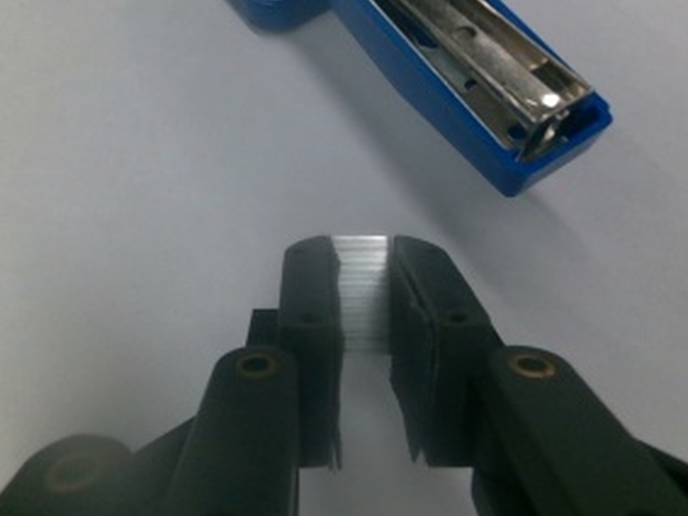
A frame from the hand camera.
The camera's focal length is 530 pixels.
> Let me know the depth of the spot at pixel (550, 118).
~0.098 m.
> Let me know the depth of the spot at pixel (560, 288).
~0.130 m.
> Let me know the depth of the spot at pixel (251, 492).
~0.049 m.
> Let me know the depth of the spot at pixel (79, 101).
~0.147 m.
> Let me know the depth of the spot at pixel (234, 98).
~0.147 m.
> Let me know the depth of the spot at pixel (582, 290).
~0.129 m.
